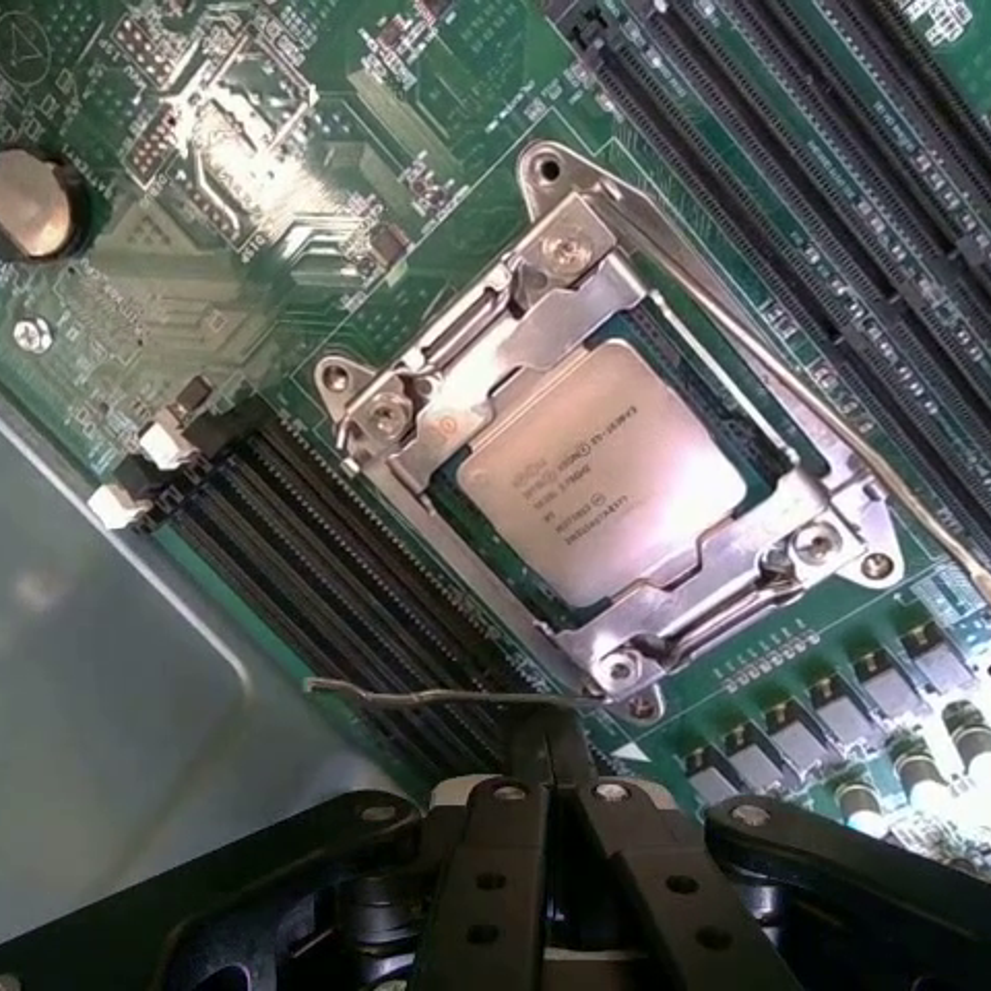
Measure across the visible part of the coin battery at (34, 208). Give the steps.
Real size ≈ 2.0 cm
Edge pixels: (34, 149), (34, 259)
Size in the image = 259 − 149 = 110 px
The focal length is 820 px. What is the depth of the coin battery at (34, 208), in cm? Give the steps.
Distance from the camera = focal length × real size / size in the image = 820 × 2.0 / 110 = 14.9 cm
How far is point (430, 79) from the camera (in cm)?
13.7
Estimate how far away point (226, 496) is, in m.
0.173
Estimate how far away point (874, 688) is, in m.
0.153
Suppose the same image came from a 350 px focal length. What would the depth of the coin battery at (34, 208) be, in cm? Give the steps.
Distance from the camera = focal length × real size / size in the image = 350 × 2.0 / 110 = 6.4 cm
